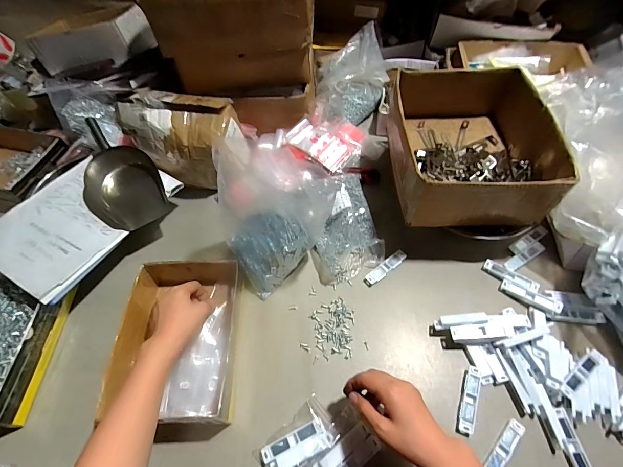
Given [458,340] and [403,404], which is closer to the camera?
[403,404]

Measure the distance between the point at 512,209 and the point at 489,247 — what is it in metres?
0.10

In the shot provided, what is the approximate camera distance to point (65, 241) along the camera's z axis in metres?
0.59

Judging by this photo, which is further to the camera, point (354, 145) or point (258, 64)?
point (354, 145)

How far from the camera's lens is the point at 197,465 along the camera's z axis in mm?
457

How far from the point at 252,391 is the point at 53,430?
0.32 m

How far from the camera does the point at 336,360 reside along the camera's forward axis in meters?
0.54

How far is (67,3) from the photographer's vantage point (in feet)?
2.86

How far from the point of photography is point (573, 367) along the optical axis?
50.0cm

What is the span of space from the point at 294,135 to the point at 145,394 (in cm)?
58.3

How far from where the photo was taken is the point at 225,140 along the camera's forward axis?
25.96 inches

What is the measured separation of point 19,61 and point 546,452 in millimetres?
1494

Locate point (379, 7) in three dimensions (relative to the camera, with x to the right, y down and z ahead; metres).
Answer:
(0.182, -0.607, 0.876)

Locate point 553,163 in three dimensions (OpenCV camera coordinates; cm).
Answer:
(40.7, -11.8, 54.9)

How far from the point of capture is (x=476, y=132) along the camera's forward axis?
71.3 cm

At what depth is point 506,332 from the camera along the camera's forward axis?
0.52 metres

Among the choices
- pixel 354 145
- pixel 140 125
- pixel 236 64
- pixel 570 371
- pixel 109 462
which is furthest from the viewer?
pixel 354 145

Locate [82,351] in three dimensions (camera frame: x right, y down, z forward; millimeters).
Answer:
(-405, 208, 576)

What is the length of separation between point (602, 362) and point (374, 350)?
1.117 ft

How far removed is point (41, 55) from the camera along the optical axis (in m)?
0.80

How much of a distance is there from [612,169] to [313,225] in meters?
0.53

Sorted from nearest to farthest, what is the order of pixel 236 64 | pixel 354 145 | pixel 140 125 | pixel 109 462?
1. pixel 109 462
2. pixel 140 125
3. pixel 236 64
4. pixel 354 145

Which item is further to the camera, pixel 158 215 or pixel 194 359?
pixel 158 215
